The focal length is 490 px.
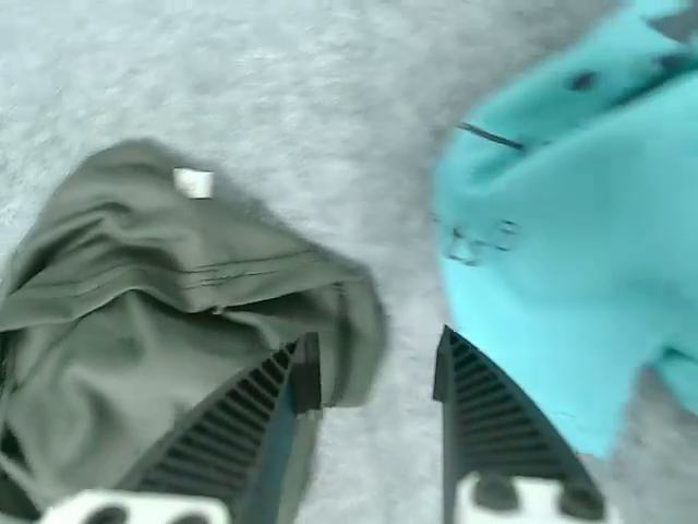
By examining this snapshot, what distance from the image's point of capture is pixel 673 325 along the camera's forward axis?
16.9 centimetres

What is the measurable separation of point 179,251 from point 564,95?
0.163 m

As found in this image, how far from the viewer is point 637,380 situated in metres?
0.204

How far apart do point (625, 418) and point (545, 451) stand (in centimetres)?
14.8

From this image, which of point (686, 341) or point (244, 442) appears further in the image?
point (686, 341)

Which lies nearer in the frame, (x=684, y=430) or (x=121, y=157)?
(x=684, y=430)

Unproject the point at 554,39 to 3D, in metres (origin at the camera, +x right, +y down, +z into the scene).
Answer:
(0.087, -0.094, 0.207)

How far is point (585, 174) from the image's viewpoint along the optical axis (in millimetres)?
166

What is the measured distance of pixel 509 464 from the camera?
0.084 meters

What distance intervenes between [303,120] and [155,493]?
181mm

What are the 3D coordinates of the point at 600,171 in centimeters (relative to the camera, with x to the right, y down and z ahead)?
(8.4, -3.0, 16.4)

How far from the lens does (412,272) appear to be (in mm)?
219

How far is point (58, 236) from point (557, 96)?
216 mm

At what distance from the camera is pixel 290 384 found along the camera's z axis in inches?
4.52

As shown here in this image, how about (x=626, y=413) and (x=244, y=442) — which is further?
(x=626, y=413)

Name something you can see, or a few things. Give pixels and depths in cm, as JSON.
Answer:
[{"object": "olive shirt", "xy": [143, 316], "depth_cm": 19.8}]

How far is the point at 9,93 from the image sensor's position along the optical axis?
0.258 m

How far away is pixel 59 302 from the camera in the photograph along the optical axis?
0.213 meters
